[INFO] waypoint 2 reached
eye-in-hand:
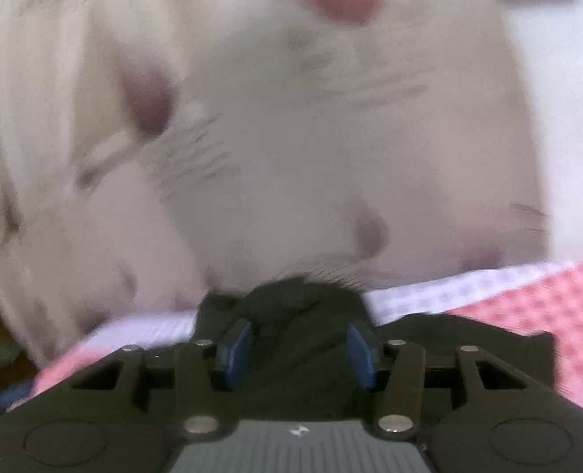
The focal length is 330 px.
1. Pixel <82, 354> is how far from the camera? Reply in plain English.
59.8 cm from the camera.
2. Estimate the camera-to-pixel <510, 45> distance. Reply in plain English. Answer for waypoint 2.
That's 24.8 cm.
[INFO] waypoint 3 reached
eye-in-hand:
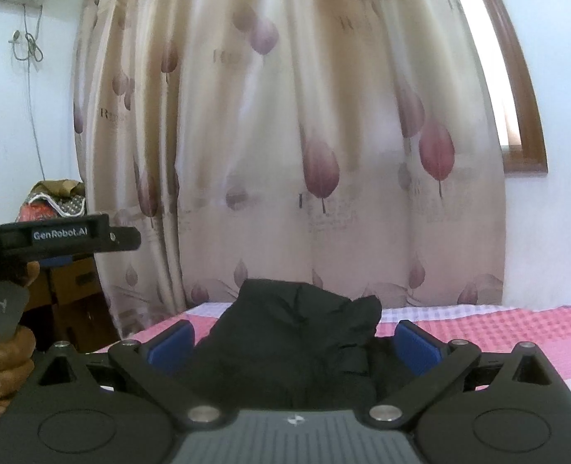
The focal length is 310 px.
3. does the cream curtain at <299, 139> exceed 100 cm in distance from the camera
No
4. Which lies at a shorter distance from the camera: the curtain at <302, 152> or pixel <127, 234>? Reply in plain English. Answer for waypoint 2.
The nearer one is the curtain at <302, 152>.
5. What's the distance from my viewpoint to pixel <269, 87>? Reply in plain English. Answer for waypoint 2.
It's roughly 36.6 cm from the lens.
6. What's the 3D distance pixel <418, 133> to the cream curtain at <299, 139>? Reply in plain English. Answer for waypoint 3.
roughly 32.7 cm
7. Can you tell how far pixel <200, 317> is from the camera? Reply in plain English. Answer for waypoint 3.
Close to 79.5 cm.
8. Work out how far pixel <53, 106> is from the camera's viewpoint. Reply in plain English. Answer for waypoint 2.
Depth: 48.2 cm.
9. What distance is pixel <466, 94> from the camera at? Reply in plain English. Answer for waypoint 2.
Roughly 28.1 cm.
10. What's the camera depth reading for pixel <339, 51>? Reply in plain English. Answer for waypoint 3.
The depth is 71.2 cm.
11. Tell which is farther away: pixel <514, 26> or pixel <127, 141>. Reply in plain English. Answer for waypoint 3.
Pixel <127, 141>.
